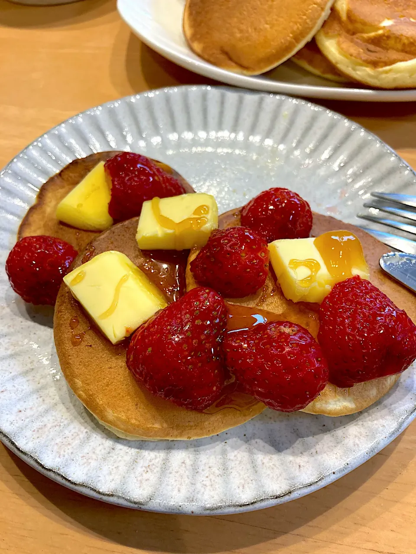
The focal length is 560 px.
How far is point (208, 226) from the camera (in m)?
0.26
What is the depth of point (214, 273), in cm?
23.9
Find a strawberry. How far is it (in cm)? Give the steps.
Pixel: (182, 350)
Opposite edges: (168, 399), (201, 286)
Size in pixels = √((201 − 168)² + (399 − 286)²) = 118 px
Real size ≈ 4.6 cm
Depth = focal length × real size / size in pixels = 560 × 4.6 / 118 = 21.8 cm
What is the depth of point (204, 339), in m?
0.22
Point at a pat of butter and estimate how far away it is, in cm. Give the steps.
Pixel: (115, 294)
Opposite edges: (79, 267), (148, 318)
Size in pixels = √((148 − 79)² + (318 − 267)²) = 86 px
Real size ≈ 3.7 cm
Depth = focal length × real size / size in pixels = 560 × 3.7 / 86 = 24.1 cm
